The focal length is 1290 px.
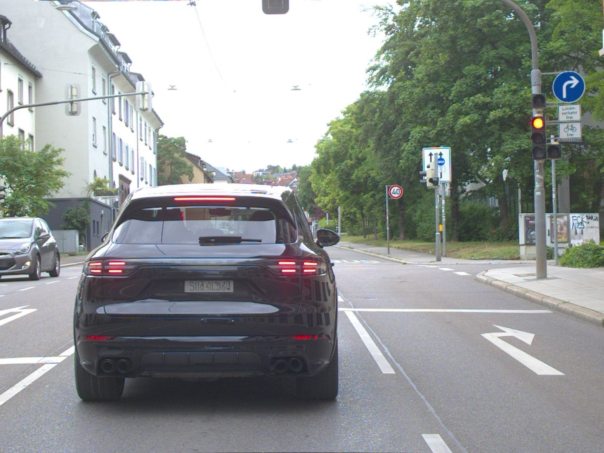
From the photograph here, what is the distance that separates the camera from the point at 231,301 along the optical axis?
355 inches

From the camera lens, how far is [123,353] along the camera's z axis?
8.99m

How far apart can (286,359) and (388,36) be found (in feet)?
168

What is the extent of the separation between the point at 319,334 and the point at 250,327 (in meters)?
0.49

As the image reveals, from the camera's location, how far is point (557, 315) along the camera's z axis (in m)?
18.6

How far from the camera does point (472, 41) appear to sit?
155ft

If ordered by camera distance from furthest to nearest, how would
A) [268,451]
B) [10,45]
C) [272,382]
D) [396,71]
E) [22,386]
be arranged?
1. [10,45]
2. [396,71]
3. [22,386]
4. [272,382]
5. [268,451]

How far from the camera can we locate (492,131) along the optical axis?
46.6m

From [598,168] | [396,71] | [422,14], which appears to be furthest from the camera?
[396,71]

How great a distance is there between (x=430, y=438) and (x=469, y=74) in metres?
40.9

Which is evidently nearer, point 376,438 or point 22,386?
point 376,438

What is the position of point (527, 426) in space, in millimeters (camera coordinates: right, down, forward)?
(1557, 1371, 8932)

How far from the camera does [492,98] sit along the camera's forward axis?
4542cm

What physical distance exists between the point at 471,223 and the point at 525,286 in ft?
140

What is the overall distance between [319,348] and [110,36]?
66.2 m

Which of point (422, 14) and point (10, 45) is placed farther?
point (10, 45)

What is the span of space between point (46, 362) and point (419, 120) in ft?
132

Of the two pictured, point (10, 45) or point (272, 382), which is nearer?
point (272, 382)

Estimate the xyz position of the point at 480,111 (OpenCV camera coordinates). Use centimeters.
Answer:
(644, -411, 4660)

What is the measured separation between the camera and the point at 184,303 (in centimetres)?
891

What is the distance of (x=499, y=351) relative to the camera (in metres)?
13.7

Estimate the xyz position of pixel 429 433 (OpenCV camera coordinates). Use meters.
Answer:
(0.85, 1.37, 8.62)

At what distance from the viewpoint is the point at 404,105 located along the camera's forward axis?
58.6 m
